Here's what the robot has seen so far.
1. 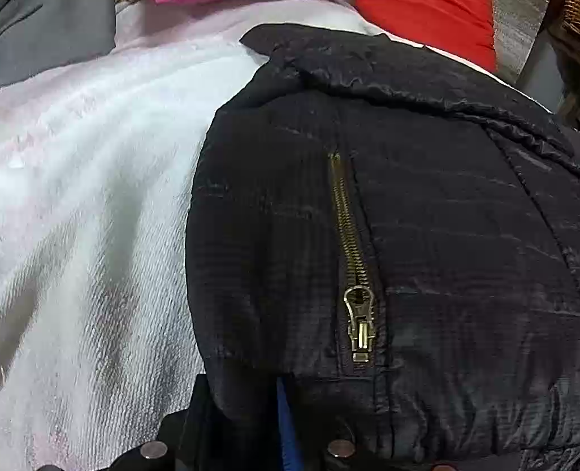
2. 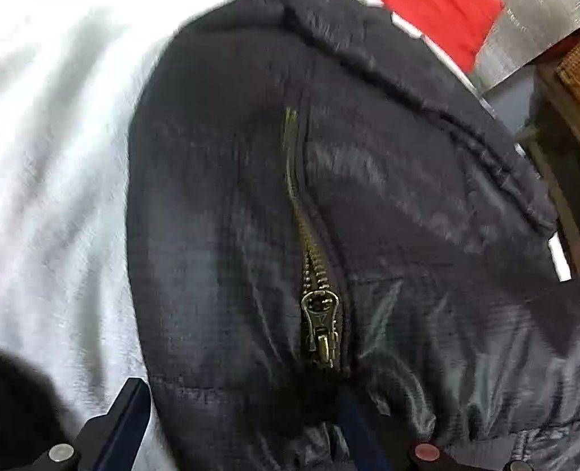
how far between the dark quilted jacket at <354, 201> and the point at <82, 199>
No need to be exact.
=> 12 centimeters
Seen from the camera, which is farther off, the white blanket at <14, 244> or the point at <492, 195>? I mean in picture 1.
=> the point at <492, 195>
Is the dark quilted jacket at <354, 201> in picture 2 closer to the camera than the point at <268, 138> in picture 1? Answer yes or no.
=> yes
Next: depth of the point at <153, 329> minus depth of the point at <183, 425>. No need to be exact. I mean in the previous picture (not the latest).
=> 6 centimeters
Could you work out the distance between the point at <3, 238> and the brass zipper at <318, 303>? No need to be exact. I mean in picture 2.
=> 12 centimeters
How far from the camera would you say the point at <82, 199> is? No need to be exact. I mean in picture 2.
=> 12 centimeters
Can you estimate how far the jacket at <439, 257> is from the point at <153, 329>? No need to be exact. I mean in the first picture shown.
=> 14 centimeters
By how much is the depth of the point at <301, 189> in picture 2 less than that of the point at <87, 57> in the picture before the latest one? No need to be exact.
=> 26 centimeters
